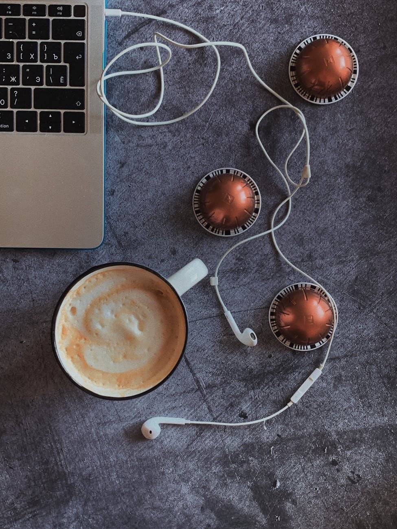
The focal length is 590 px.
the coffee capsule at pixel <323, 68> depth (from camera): 20 inches
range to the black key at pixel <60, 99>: 19 inches
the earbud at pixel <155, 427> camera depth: 21 inches
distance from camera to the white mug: 19 inches
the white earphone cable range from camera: 20 inches
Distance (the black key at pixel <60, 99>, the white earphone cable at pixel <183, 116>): 4 inches
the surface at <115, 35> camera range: 20 inches
